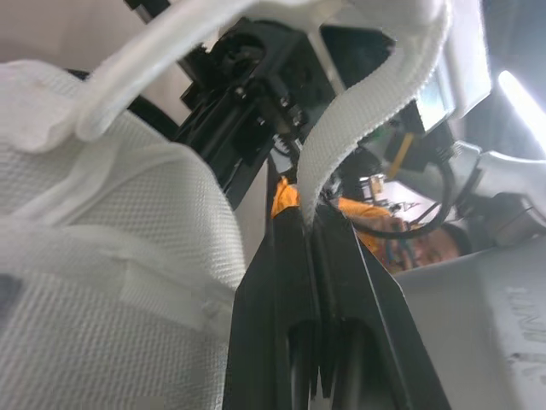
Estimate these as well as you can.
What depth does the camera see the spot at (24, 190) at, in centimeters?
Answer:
6.4
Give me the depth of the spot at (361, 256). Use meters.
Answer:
0.067
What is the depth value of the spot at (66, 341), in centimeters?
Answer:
6.2
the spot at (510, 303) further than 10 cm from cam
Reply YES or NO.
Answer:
YES
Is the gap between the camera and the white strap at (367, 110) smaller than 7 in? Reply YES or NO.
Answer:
YES
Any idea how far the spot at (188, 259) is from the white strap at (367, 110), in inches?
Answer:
2.2
